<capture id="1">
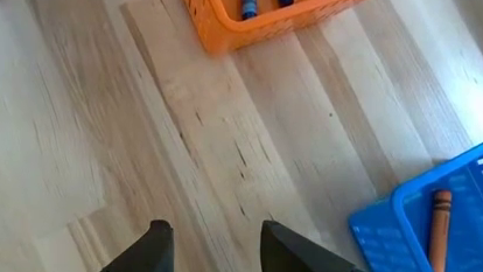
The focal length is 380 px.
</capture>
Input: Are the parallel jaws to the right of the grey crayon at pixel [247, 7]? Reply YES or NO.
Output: NO.
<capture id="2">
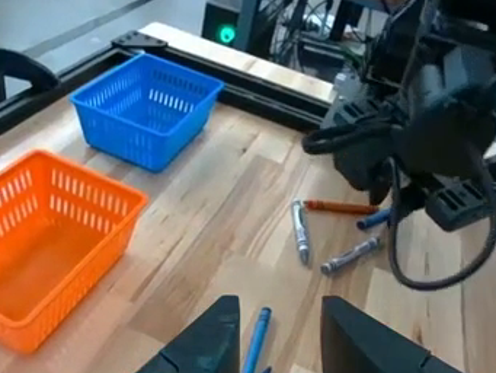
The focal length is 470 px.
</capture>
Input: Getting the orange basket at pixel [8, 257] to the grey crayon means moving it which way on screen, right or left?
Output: right
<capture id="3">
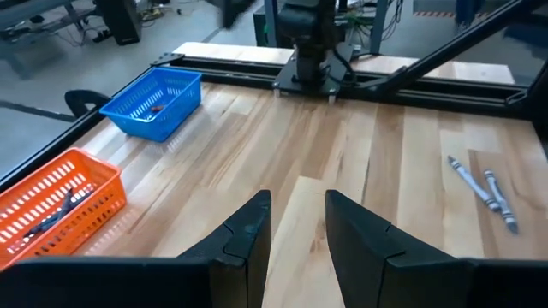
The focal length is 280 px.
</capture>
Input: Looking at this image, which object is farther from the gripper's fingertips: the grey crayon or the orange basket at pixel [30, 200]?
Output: orange basket
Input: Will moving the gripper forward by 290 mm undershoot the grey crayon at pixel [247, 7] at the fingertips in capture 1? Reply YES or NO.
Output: NO.
